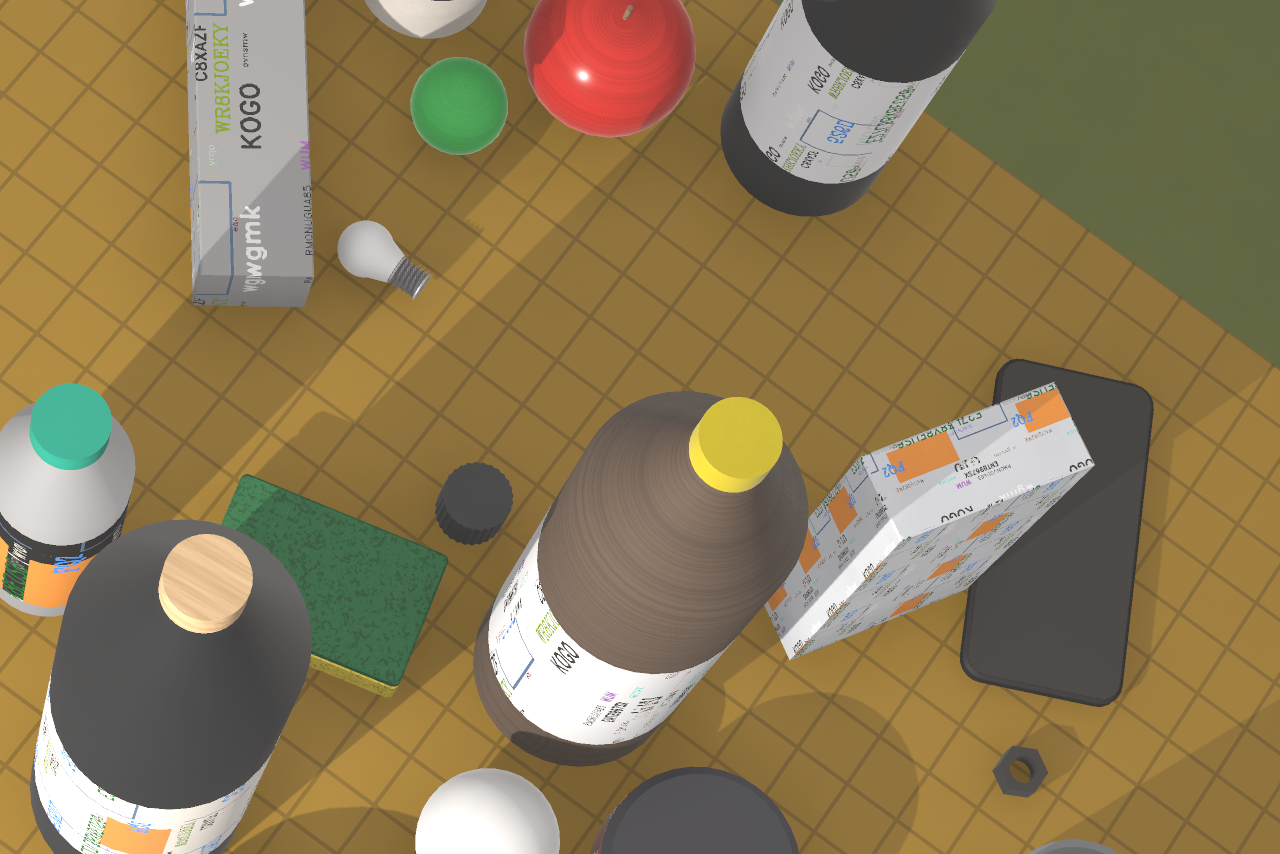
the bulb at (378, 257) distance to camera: 1.58 m.
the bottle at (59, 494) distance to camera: 1.39 m.
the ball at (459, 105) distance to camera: 1.59 m.
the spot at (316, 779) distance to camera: 1.52 m.
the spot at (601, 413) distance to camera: 1.60 m.
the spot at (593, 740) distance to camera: 1.50 m.
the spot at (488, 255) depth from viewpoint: 1.61 m.
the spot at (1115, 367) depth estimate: 1.66 m.
